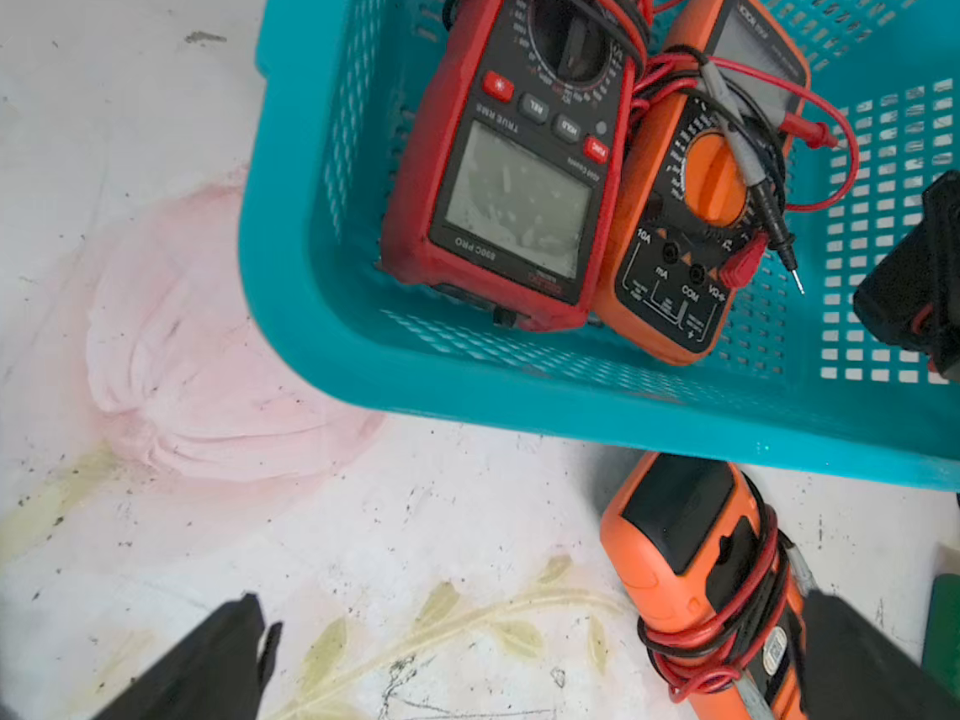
(1) Which should a helper touch first if told to work through the objects from left to right in this photo, the red multimeter at pixel (495, 229) or the orange multimeter at pixel (713, 572)?
Solution: The red multimeter
(2) If the orange multimeter at pixel (713, 572) were pushed directly away from the centre of the photo, which way would it move in the image, left or right?
Solution: Right
(3) If I want to set a napkin beside the red multimeter at pixel (495, 229) on the side away from the orange-and-black multimeter at pixel (686, 218), which side of the red multimeter at pixel (495, 229) is that in the image, right or left?
Solution: Left
